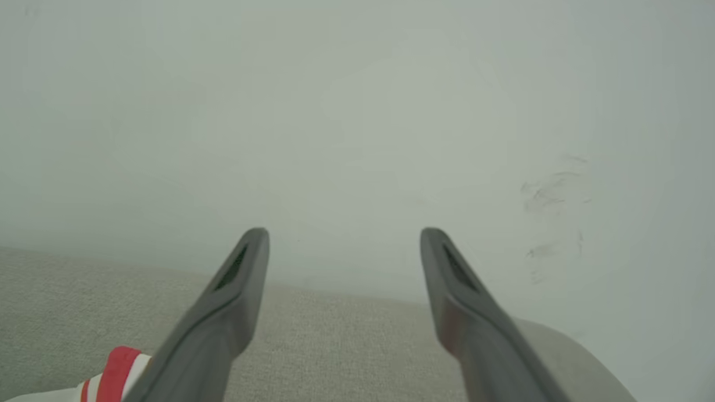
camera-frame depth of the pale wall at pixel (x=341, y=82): 51.0 cm
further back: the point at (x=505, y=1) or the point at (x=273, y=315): the point at (x=505, y=1)
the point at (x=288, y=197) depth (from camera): 55.6 cm
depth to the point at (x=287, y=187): 55.2 cm
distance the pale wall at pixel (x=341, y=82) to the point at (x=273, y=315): 31.4 cm
